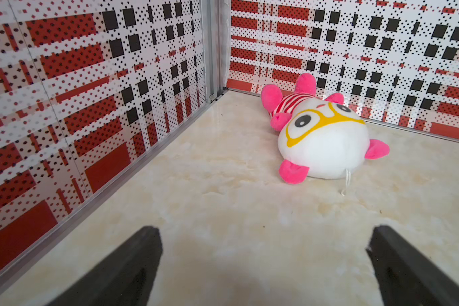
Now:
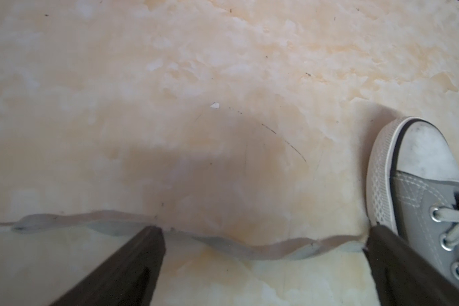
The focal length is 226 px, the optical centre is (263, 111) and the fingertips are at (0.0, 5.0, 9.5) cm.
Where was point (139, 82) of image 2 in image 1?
[335, 287]
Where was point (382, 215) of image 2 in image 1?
out of view
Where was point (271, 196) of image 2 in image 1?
out of view
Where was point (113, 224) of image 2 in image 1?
out of view
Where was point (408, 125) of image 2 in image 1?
out of view
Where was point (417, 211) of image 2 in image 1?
out of view
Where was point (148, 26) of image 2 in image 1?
[326, 231]
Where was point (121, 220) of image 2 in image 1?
out of view
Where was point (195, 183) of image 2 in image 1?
out of view
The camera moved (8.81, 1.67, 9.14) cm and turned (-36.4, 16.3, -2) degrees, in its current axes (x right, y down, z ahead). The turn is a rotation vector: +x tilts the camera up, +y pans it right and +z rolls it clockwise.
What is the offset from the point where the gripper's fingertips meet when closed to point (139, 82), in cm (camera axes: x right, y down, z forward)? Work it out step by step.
Match in image 1: (335, 287)
Lens distortion: small
Corrected for the turn = (335, 287) rotated by (36.4, -16.3, 2) degrees = (256, 114)
Parallax in x = 256 − 139 = 117 px
Pixels from centre = 256 − 263 = -7 px
Depth = (focal length × move right − pixels from centre × move ahead) / parallax = (226 × 8.81 − (-7) × 9.14) / 117 = (1991.06 − (-63.98)) / 117 = 2055.04 / 117 = 17.6 cm
Right of the camera = (x − centre x) × depth / focal length = (139 − 263) × 17.6 / 226 = -9.7 cm
Down from the camera = (y − centre y) × depth / focal length = (82 − 111) × 17.6 / 226 = -2.3 cm
Offset = (right, down, depth) − fingertips = (-9.7, -2.3, 17.6) − (0.0, 5.0, 9.5) = (-9.7, -7.3, 8.1) cm
Between the fingers? no
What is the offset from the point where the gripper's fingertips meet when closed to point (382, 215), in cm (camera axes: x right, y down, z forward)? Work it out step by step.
Match in image 1: out of view, so can't triangulate
Estimated depth ≈ 16.9 cm
Right of the camera ≈ 8.9 cm
Down from the camera ≈ 7.3 cm
Offset = (right, down, depth) − fingertips = (8.9, 7.3, 16.9) − (0.0, 5.0, 9.5) = (8.9, 2.3, 7.4) cm
Between the fingers? no
